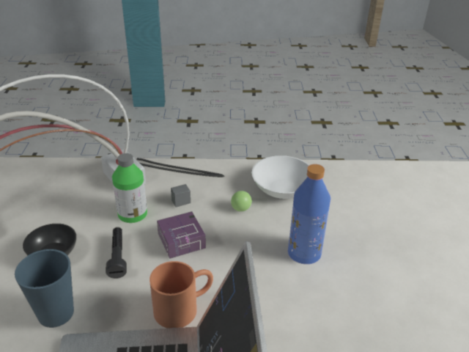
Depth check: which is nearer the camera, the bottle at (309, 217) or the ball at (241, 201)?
the bottle
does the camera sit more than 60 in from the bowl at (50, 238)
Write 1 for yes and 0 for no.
0
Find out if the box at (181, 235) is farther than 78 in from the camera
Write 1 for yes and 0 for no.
0
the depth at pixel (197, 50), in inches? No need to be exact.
142 in
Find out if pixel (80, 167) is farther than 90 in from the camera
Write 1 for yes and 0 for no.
0
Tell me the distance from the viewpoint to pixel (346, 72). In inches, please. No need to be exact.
132 in
